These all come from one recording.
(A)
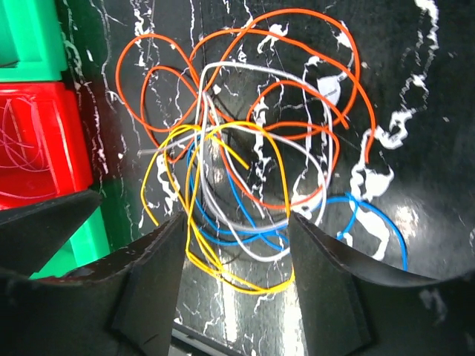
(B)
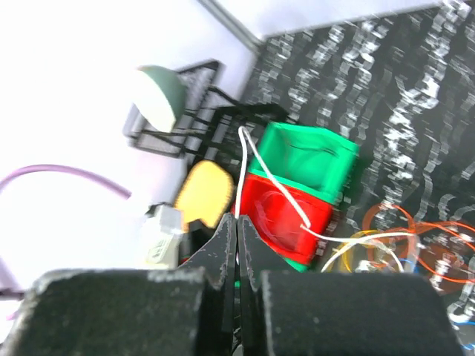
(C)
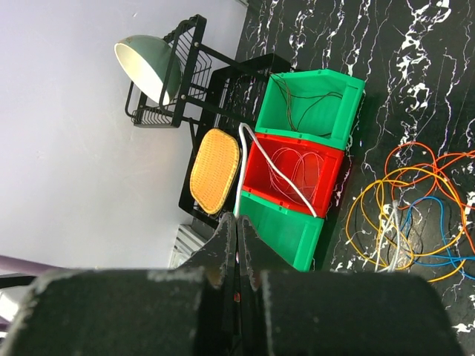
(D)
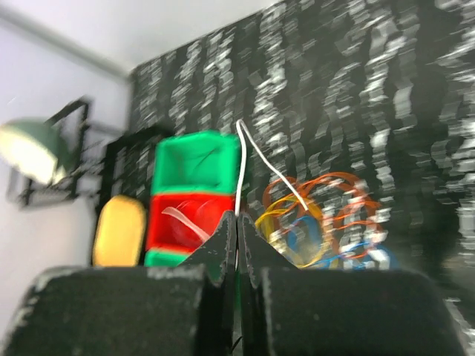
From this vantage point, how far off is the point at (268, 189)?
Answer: 56.9 centimetres.
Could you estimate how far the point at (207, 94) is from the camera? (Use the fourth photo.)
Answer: 71.3 centimetres.
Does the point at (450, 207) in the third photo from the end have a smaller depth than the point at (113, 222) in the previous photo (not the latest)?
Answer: Yes.
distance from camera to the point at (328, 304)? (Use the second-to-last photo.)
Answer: 3.1 centimetres.
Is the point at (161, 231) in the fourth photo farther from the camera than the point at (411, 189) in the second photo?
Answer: Yes.
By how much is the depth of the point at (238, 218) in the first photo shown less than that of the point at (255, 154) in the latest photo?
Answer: 36.4 centimetres.
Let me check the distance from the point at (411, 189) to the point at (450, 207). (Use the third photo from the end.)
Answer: 6.1 centimetres.
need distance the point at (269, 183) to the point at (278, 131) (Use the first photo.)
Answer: 3.9 centimetres.
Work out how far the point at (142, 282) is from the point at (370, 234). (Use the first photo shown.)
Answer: 15.3 centimetres.
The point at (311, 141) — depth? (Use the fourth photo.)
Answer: 53.6 centimetres.
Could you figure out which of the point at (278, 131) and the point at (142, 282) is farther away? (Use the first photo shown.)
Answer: The point at (278, 131).
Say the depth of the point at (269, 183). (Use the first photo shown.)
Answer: 21.2 centimetres.
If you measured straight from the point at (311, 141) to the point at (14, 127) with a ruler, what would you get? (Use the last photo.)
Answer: 56.9 centimetres.
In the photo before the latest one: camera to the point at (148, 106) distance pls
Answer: 73.7 centimetres.
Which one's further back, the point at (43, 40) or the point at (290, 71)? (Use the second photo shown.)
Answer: The point at (290, 71).
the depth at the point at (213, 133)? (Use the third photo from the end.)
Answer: 88.6 centimetres.
